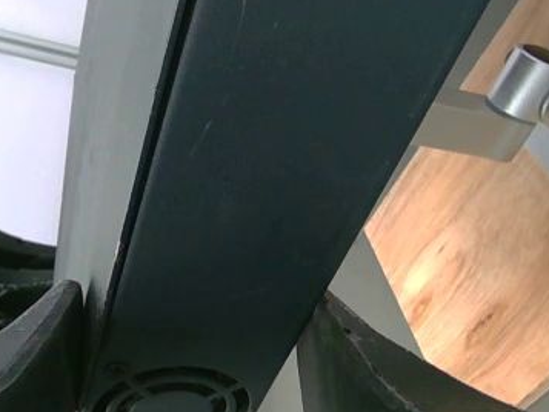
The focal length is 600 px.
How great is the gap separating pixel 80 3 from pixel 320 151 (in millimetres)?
837

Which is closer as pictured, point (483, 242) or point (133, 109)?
point (133, 109)

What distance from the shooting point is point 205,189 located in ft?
0.326

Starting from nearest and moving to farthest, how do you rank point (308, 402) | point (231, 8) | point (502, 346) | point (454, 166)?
1. point (231, 8)
2. point (308, 402)
3. point (502, 346)
4. point (454, 166)

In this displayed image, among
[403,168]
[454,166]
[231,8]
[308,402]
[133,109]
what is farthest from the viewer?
[403,168]

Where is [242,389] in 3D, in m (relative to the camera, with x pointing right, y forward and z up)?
(-0.008, 0.139, -0.043)

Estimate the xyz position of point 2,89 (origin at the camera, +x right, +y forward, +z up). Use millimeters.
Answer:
(-446, 945, 191)

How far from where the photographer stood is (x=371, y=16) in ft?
0.283

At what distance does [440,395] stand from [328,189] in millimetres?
38

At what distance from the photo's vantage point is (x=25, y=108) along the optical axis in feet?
3.148

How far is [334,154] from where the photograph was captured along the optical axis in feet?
0.330

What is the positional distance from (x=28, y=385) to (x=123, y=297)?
27 mm

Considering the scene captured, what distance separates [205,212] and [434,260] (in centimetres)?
41.9

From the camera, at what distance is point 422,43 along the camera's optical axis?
91mm

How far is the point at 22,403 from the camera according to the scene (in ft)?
0.280

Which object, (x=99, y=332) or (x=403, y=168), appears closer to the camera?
(x=99, y=332)

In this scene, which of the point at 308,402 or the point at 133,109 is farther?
the point at 308,402

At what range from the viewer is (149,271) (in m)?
0.109

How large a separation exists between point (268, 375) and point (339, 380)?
0.119 feet

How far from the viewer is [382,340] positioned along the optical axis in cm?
10.7

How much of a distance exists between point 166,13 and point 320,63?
0.078ft

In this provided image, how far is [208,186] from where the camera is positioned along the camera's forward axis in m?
0.099

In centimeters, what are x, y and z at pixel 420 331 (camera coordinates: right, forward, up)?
(11.6, 49.8, -10.1)
